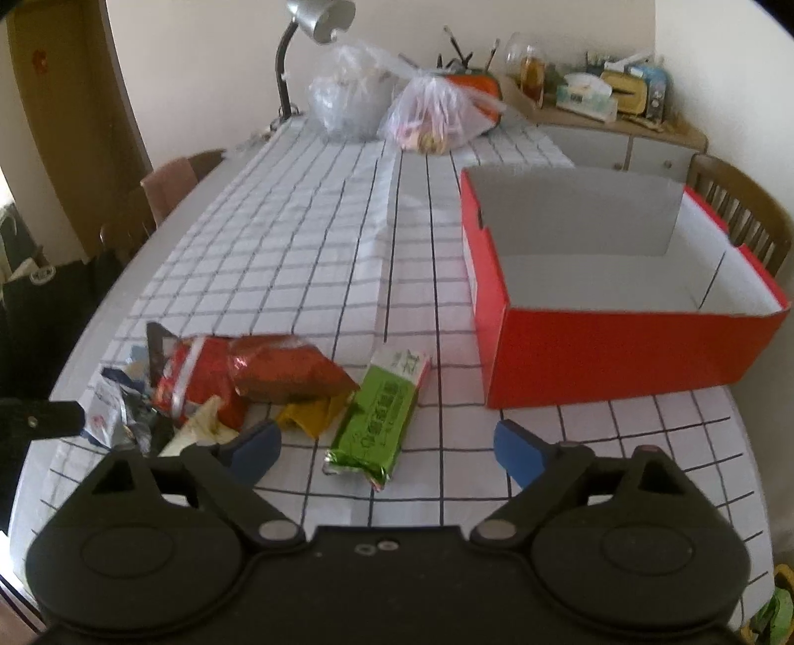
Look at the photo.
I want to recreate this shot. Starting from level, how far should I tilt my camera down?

45 degrees

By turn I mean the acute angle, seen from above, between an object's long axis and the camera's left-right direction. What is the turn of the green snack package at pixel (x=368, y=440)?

72 degrees

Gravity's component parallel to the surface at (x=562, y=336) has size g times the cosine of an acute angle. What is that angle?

3 degrees

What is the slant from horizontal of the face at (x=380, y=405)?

3 degrees

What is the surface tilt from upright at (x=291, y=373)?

49 degrees

